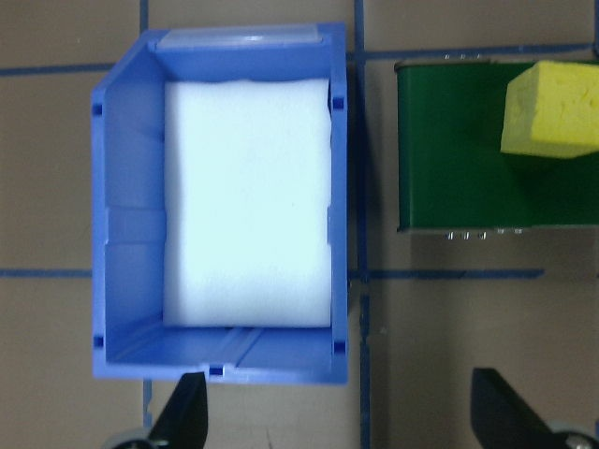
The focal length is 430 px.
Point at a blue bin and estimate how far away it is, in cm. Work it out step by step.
Location: (134, 346)
Endpoints: (219, 29), (220, 382)
Size in the image = √((220 − 219)² + (382 − 29)²) = 353 px
Physical size ≈ 31.7 cm
Depth = focal length × physical size ÷ size in the image = 430 × 31.7 ÷ 353 = 38.6 cm
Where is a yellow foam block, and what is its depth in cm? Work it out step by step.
Location: (552, 102)
Endpoints: (549, 156), (555, 62)
Size in the image = √((555 − 549)² + (156 − 62)²) = 94 px
Physical size ≈ 7.5 cm
Depth = focal length × physical size ÷ size in the image = 430 × 7.5 ÷ 94 = 34.3 cm
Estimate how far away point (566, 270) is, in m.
0.435
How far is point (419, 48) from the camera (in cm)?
45.2
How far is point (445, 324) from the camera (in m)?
0.447
